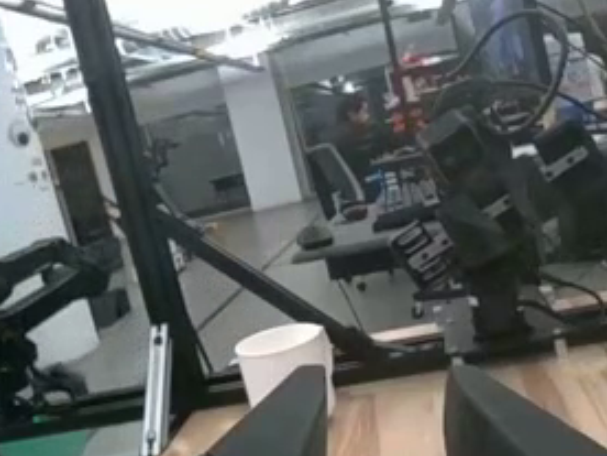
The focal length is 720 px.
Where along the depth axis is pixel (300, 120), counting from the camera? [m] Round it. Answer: 4.65 meters
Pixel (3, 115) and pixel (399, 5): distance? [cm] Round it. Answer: 239 centimeters
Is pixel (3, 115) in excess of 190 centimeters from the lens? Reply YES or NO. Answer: YES
